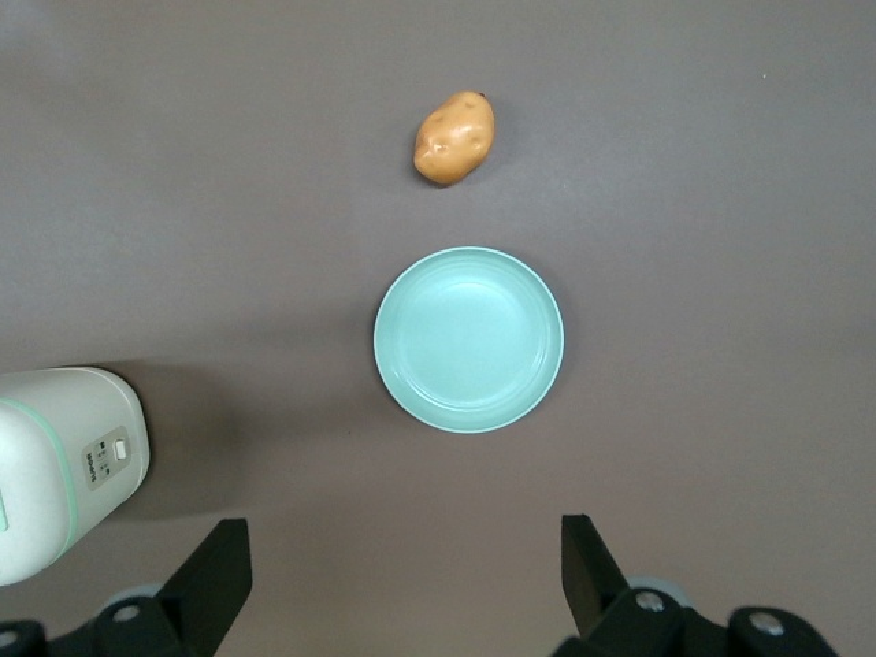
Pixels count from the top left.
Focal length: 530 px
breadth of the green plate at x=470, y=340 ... 20.2 centimetres
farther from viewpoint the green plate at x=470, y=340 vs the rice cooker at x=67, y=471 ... the green plate
